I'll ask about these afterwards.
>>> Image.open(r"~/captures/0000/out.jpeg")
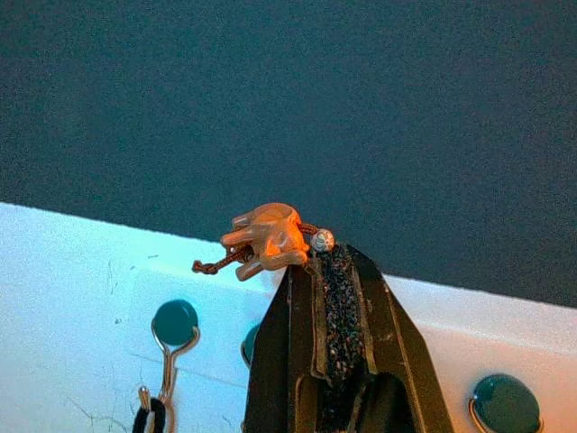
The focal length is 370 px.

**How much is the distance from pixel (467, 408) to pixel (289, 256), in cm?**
about 8.9 cm

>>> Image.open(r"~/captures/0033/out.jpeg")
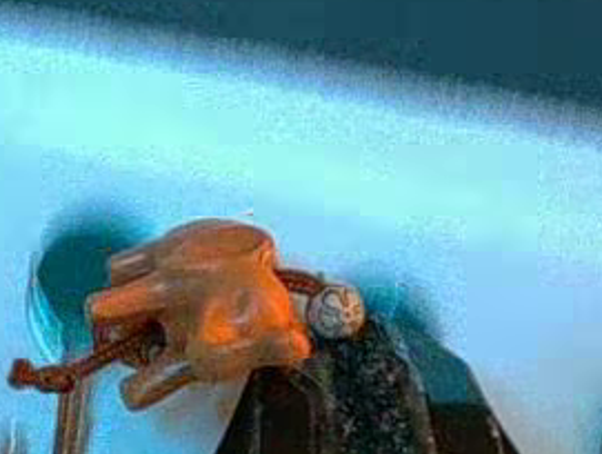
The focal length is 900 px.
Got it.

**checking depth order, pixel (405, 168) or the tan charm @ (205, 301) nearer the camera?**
the tan charm @ (205, 301)

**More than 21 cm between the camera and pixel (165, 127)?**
nope

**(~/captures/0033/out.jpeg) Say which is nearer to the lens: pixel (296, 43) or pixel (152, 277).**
pixel (152, 277)

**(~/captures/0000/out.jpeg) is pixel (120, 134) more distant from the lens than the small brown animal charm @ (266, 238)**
yep

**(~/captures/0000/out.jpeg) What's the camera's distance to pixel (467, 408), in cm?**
about 12.5 cm

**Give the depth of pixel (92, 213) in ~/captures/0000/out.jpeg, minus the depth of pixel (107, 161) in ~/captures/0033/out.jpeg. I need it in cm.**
4.0 cm

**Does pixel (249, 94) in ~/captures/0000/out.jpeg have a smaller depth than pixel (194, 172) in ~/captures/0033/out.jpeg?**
nope

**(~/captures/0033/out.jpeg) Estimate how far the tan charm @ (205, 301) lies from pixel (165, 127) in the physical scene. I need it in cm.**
about 4.5 cm

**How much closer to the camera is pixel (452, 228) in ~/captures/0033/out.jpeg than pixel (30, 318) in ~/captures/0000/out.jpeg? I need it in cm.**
5.4 cm

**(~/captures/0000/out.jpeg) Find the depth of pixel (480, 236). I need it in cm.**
about 13.3 cm

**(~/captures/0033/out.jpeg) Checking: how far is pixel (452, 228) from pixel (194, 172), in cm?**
about 3.9 cm

